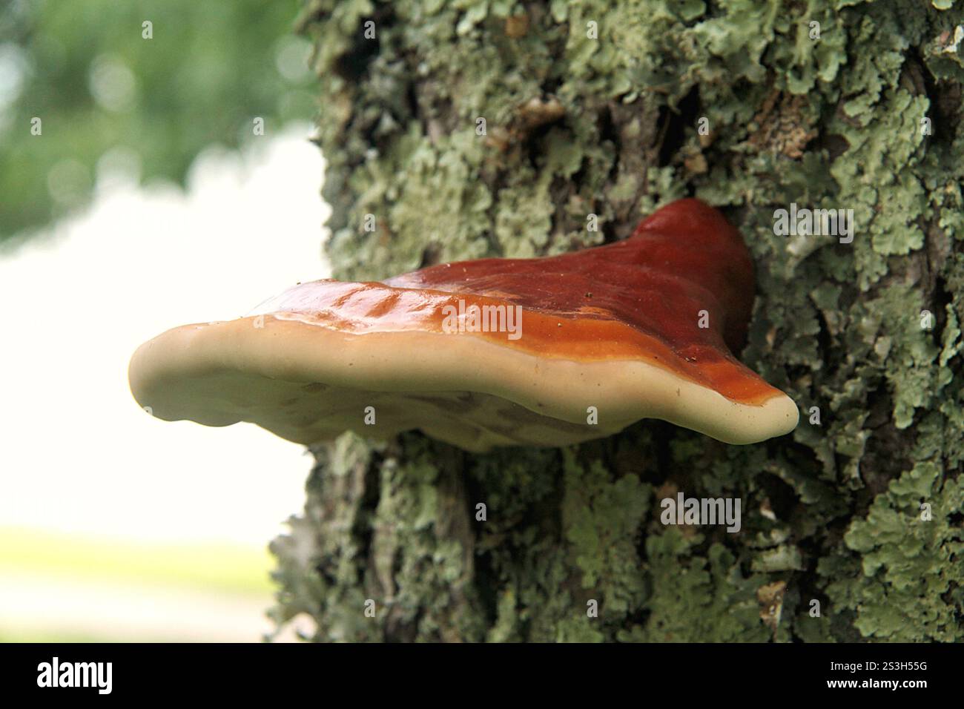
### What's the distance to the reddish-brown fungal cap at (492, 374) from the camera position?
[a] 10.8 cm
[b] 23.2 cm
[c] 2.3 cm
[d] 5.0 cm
[b]

